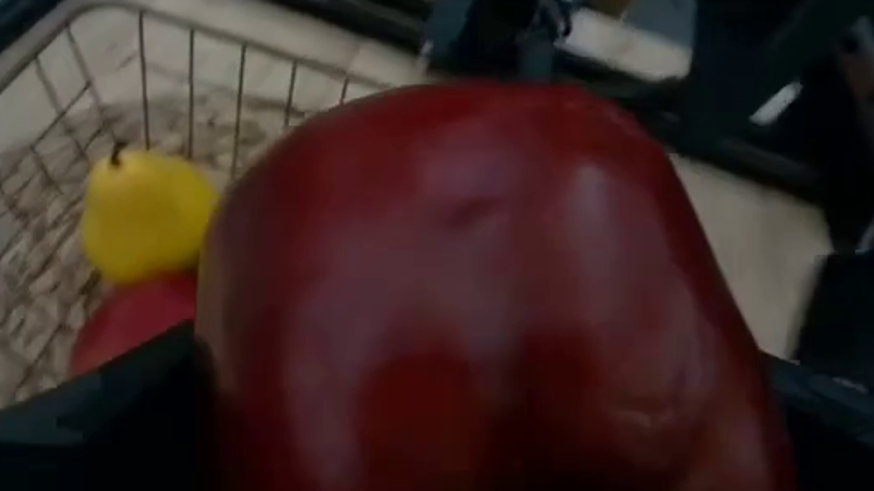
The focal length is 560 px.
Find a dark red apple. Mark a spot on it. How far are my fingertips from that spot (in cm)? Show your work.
Where the fingertips would meet: pixel (442, 331), depth ≈ 11.0 cm
Dark red apple: pixel (477, 335), depth ≈ 6.0 cm
Ahead = object depth - fingertip depth = 6.0 - 11.0 = -5.0 cm
Right of the fingertips ≈ -0.1 cm
Down from the fingertips ≈ -0.8 cm
Distance = √(ahead² + right² + down²) = √((-5.0)² + (-0.1)² + (-0.8)²) = 5.1 cm
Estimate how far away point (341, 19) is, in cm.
52.8
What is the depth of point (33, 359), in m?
0.30
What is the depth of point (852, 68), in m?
0.18
